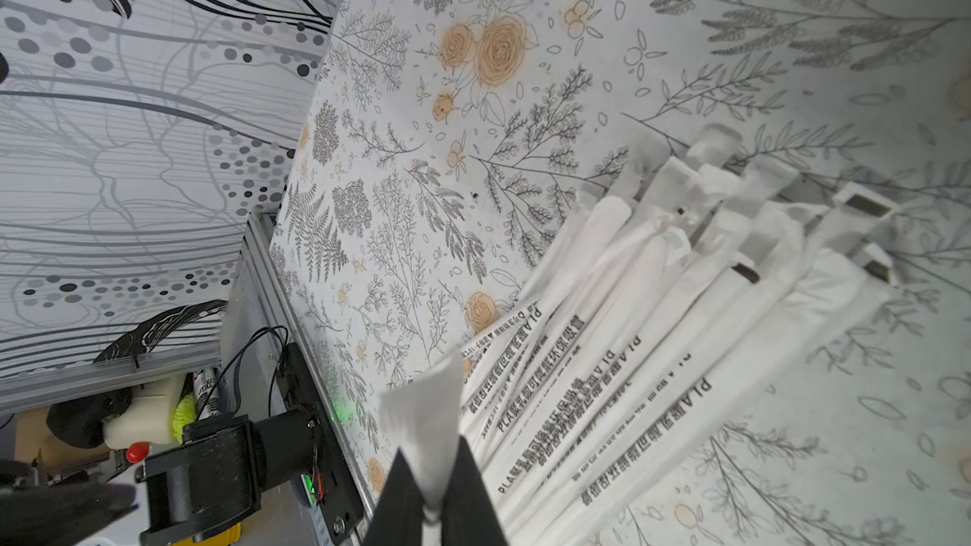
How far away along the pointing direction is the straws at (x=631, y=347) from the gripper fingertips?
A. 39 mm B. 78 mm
B
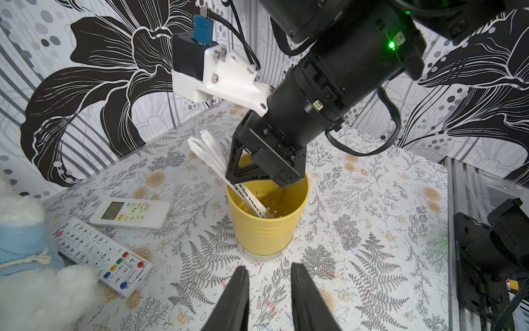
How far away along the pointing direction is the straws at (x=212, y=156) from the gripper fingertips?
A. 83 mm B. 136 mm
B
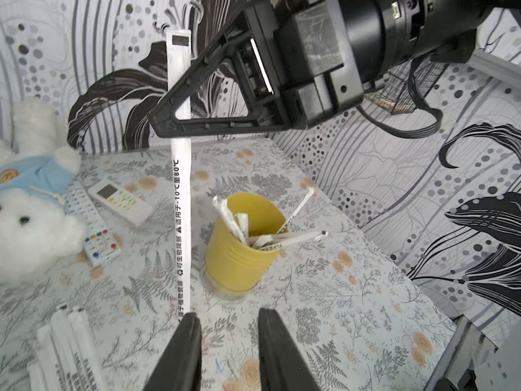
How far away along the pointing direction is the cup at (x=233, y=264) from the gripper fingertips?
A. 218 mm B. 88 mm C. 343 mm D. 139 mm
A
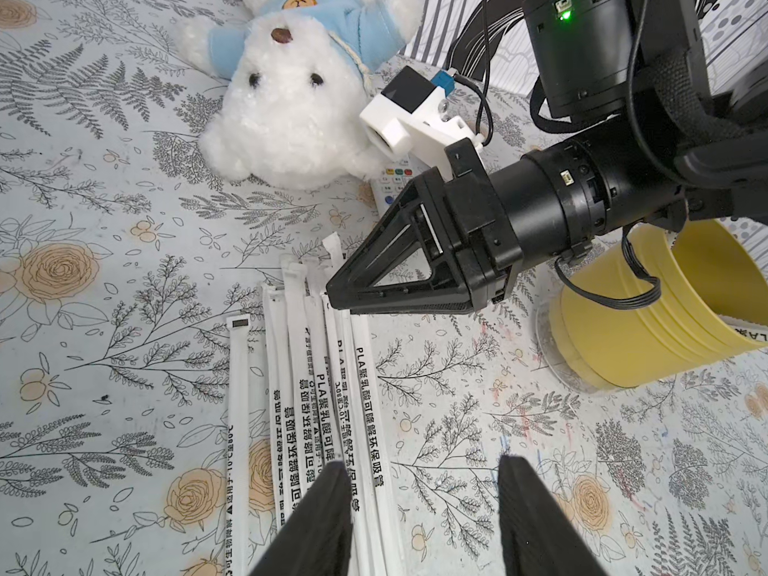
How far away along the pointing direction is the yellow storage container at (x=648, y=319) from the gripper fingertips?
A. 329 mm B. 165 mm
B
